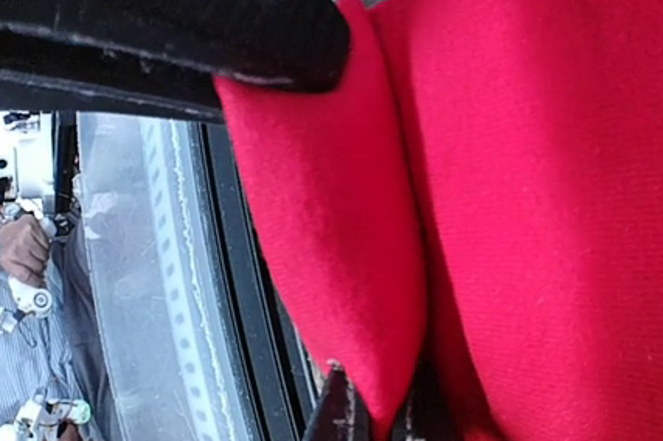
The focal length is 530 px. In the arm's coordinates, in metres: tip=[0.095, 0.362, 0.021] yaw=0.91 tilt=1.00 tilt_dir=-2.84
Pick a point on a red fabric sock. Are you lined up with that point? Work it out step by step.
Red fabric sock: pixel (592, 159)
Spot straight below the gripper: (413, 376)
Gap right in the picture ≈ 0.030 m
Gap up in the picture ≈ 0.037 m
Picture right, in the arm's axes = (cos(yaw), sin(yaw)) = (cos(0.91), sin(0.91)) = (0.614, 0.790)
Picture up, in the arm's axes = (-sin(yaw), cos(yaw)) = (-0.790, 0.614)
Move = gap right × picture right + gap up × picture up = 0.030 × (0.614, 0.790) + 0.037 × (-0.790, 0.614) = (-0.011, 0.046) m
New position = tip + move = (0.095, 0.362) + (-0.011, 0.046) = (0.084, 0.408) m
Distance to move = √((-0.011)² + 0.046²) = 0.047 m
Lined up (within 0.02 m)? 0.047 ≥ 0.02, so no
